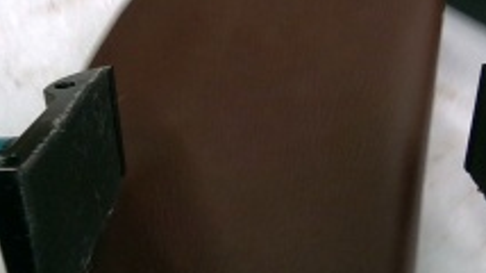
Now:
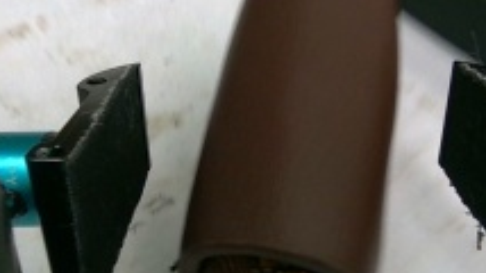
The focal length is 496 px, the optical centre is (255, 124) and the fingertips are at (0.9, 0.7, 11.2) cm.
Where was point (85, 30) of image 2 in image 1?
[36, 45]
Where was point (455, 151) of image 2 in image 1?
[484, 156]
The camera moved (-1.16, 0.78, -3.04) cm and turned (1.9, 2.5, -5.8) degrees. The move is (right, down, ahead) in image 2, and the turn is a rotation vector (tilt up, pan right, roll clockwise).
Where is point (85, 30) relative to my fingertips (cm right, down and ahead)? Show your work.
Same point in image 1: (36, 45)
Lens distortion: small
Without the rotation = (36, 45) rotated by (-1.9, -2.5, 5.8) degrees = (19, 37)
Shift in x = 19 - 85 = -66 px
Pixels from centre = 19 - 255 = -236 px
Depth = (focal length · move right - pixels from centre · move ahead) / shift = (496 · (-1.16) - (-236) · (-3.04)) / (-66) = (-575.36 - 717.44) / (-66) = -1292.8 / (-66) = 19.6 cm
Right of the camera = (x - centre x) · depth / focal length = (85 - 255) · 19.6 / 496 = -6.7 cm
Down from the camera = (y - centre y) · depth / focal length = (30 - 124) · 19.6 / 496 = -3.7 cm
From the fingertips = (right, down, depth) - fingertips = (-6.7, -3.7, 19.6) - (0.9, 0.7, 11.2) = (-7.6, -4.4, 8.4) cm
Would closing now pinch that exact spot? no
